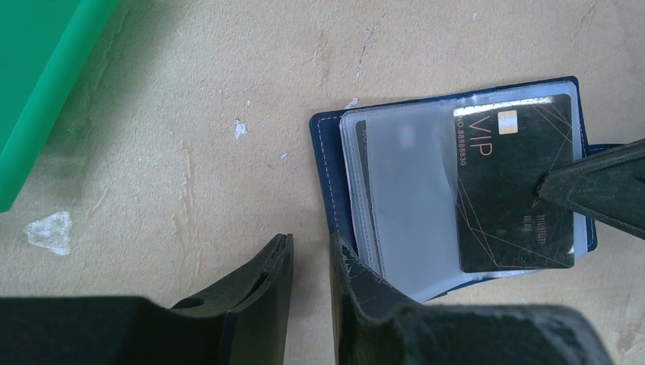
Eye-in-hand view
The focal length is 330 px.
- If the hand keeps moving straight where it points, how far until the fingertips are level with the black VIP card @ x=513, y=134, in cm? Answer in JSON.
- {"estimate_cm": 4.5}
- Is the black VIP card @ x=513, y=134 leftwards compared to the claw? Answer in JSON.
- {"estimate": false}
